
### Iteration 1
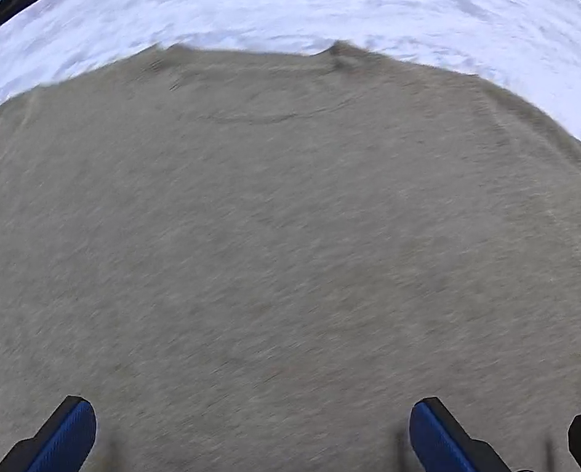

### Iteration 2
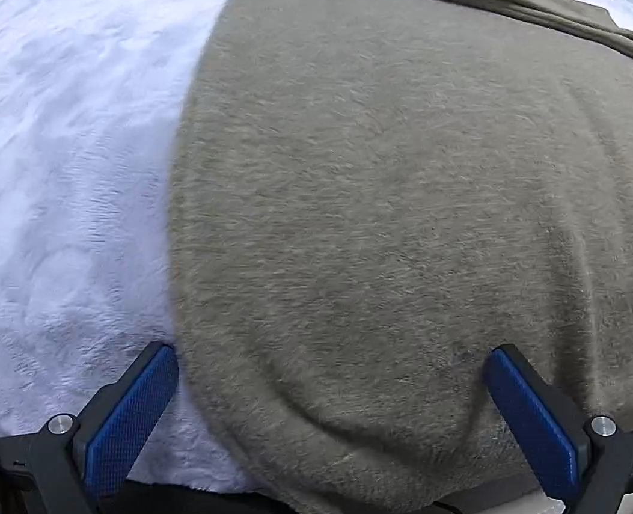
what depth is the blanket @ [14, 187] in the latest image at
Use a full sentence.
The photo places the blanket @ [14, 187] in the latest image at a depth of 10.2 centimetres.

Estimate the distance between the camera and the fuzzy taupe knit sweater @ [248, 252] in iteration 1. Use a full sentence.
The camera depth at the fuzzy taupe knit sweater @ [248, 252] in iteration 1 is 16.1 centimetres.

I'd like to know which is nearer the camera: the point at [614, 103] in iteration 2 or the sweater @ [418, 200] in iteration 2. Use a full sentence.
Of the point at [614, 103] in iteration 2 and the sweater @ [418, 200] in iteration 2, the camera is closer to the sweater @ [418, 200] in iteration 2.

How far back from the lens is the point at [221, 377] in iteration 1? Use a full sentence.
Seen from the camera, the point at [221, 377] in iteration 1 lies at a depth of 13.1 centimetres.

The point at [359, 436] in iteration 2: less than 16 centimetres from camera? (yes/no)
yes

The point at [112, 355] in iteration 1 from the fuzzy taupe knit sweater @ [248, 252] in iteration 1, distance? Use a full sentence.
The straight-line distance between the point at [112, 355] in iteration 1 and the fuzzy taupe knit sweater @ [248, 252] in iteration 1 is 7.1 centimetres.

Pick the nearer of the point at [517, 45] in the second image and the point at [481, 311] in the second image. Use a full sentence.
Of the point at [517, 45] in the second image and the point at [481, 311] in the second image, the camera is closer to the point at [481, 311] in the second image.

